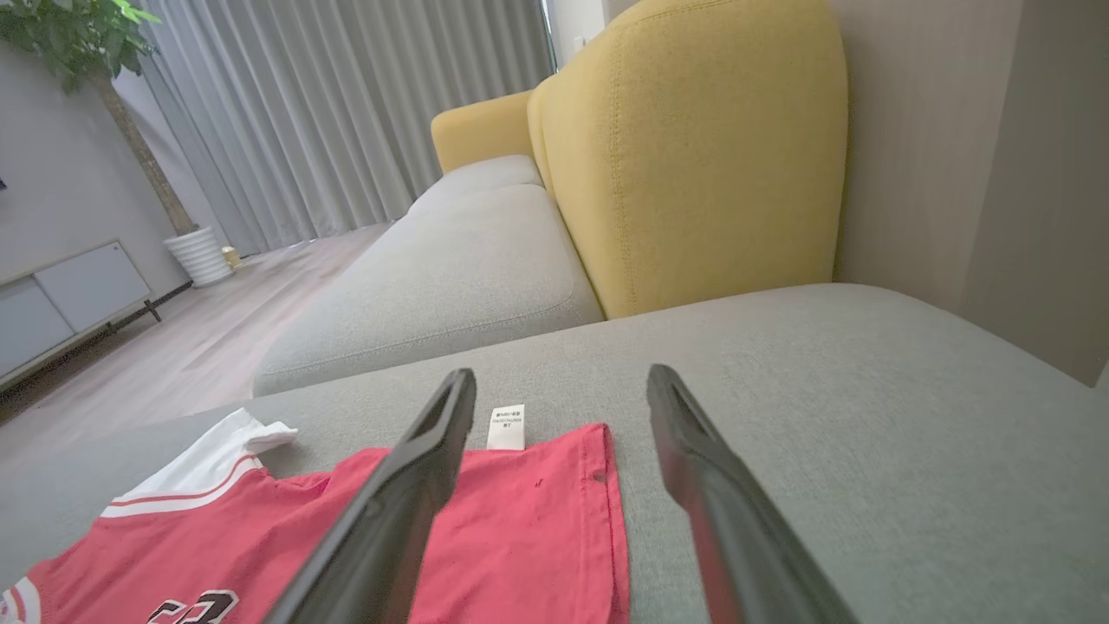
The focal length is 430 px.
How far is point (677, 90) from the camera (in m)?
0.46
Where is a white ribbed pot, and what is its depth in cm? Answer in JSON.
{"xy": [198, 256], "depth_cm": 293.7}
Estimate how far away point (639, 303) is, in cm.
59.1
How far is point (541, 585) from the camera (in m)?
0.21
